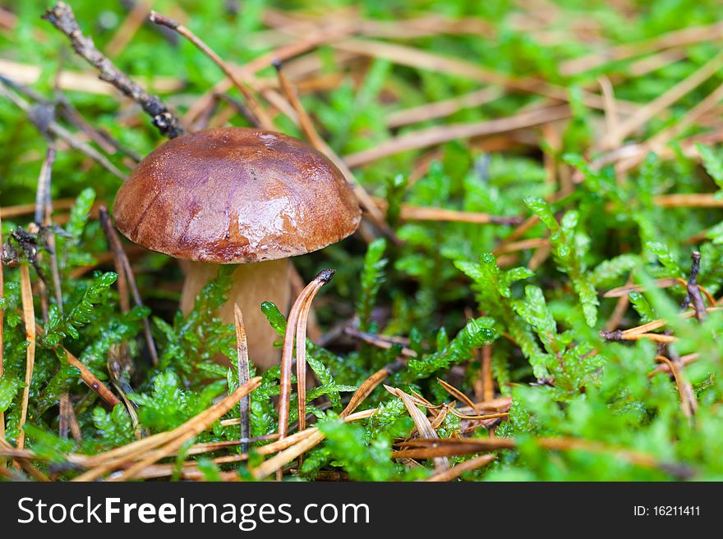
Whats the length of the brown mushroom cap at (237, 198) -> Probably 0.044 meters.
